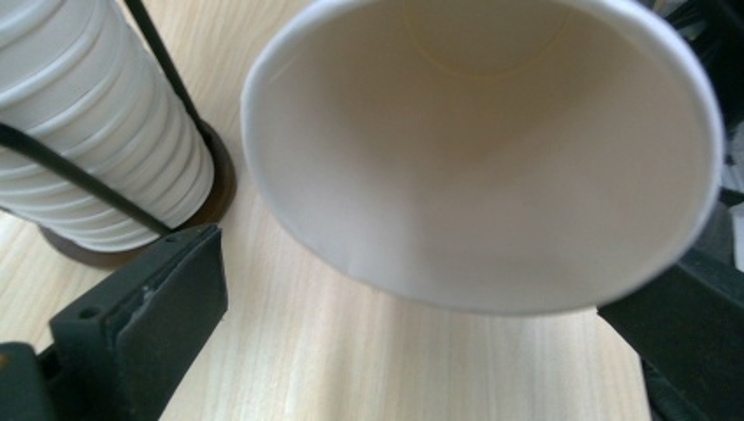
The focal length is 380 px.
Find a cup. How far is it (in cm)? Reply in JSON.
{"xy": [481, 135], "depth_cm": 12.7}
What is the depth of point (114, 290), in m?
0.070
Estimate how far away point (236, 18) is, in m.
0.307
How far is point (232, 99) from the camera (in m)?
0.270
